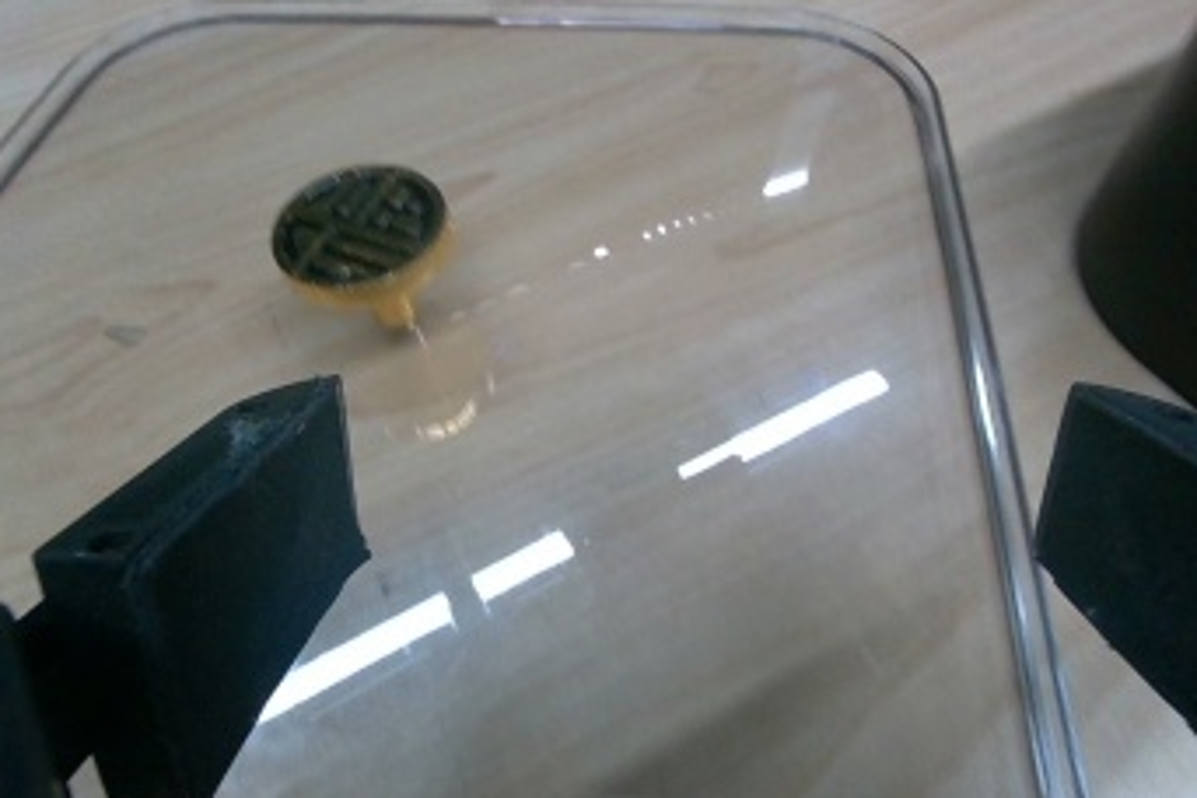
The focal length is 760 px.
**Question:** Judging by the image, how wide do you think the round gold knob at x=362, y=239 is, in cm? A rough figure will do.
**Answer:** 3 cm

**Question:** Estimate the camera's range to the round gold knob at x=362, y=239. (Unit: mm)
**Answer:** 140 mm

